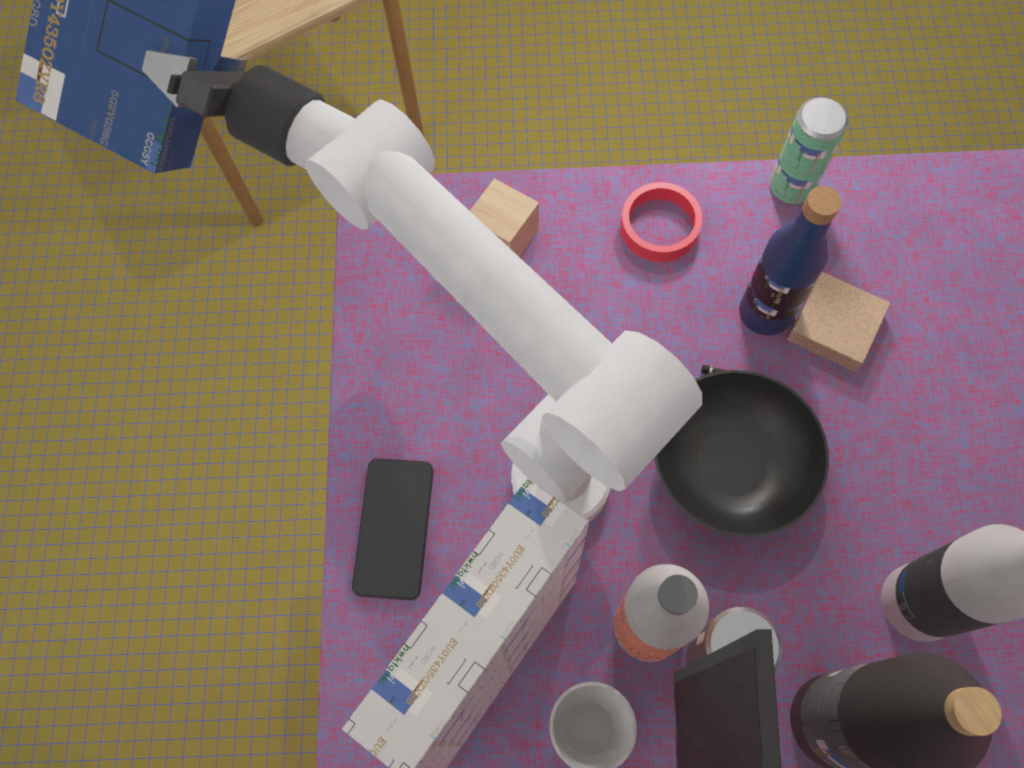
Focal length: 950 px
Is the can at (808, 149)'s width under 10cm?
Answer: yes
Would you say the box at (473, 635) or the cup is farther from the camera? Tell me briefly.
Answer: I'd go with the cup.
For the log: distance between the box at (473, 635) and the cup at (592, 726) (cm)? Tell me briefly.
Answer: 30.3cm or so.
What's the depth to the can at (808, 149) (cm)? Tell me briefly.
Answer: 100.6cm or so.
